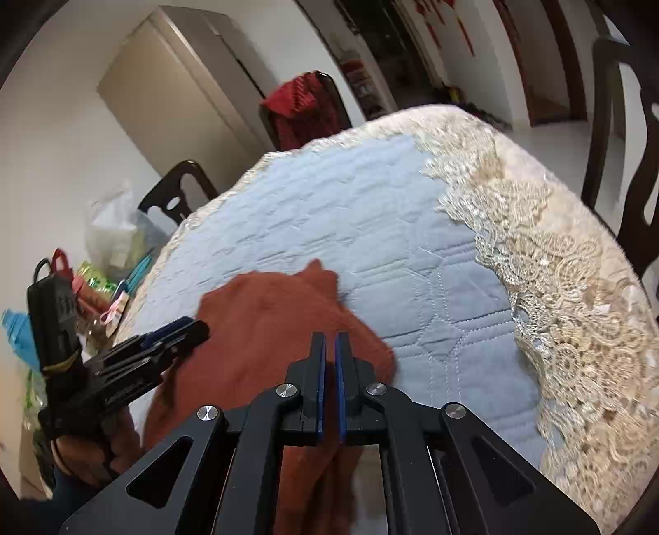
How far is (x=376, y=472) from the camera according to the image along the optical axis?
100 mm

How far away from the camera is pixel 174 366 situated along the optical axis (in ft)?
0.580

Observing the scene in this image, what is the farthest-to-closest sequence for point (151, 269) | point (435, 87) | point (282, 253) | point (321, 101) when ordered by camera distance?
point (435, 87) → point (321, 101) → point (151, 269) → point (282, 253)

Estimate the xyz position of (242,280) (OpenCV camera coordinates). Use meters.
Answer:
(-0.072, 0.002, 0.208)

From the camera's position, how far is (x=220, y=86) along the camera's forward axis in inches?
31.17

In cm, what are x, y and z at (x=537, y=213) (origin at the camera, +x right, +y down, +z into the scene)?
(16.4, -5.1, 14.4)

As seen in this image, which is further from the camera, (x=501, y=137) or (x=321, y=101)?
(x=321, y=101)

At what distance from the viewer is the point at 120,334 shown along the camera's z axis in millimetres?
430

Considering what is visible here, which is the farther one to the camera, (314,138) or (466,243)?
(314,138)

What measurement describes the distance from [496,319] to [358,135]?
0.421 m

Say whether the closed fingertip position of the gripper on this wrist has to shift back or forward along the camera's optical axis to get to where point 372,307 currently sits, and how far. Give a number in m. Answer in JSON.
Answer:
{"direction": "forward", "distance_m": 0.040}

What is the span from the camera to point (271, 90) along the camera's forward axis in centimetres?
124.7

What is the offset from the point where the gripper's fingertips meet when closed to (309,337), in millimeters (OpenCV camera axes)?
(-11, -4, 5)

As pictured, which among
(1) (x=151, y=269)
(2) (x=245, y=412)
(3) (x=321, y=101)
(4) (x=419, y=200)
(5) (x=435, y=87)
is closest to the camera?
(2) (x=245, y=412)

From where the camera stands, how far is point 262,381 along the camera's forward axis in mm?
130

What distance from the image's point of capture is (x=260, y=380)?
130mm

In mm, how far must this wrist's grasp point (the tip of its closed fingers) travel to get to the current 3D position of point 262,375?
41

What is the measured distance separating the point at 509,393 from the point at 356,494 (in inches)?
3.63

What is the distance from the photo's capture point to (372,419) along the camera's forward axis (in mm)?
67

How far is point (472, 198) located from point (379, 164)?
147 mm

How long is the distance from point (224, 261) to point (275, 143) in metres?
0.901

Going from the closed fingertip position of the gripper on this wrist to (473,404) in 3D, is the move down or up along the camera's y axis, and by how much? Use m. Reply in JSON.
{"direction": "down", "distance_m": 0.026}

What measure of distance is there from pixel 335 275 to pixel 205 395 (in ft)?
0.404

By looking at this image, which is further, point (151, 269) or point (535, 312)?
point (151, 269)

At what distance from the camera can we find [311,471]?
0.273 ft

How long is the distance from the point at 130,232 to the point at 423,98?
3.382 m

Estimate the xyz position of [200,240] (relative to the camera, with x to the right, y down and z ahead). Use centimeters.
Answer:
(-25.4, -7.5, 46.1)
